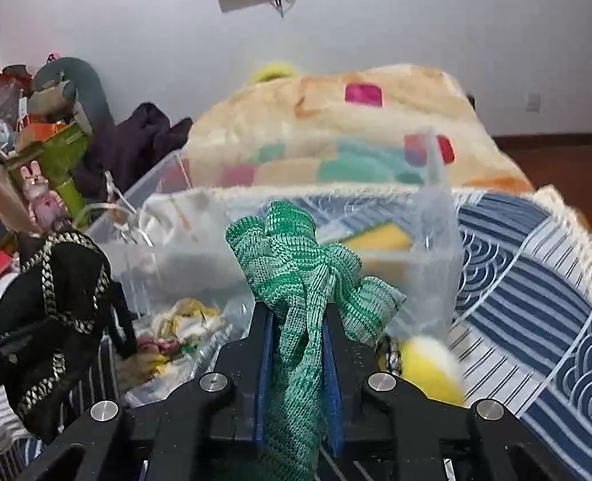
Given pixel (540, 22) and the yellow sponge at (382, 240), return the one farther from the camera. pixel (540, 22)
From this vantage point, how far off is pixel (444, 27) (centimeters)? 125 cm
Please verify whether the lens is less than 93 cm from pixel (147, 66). no
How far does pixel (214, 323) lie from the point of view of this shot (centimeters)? 21 cm
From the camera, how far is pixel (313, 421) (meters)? 0.09 m
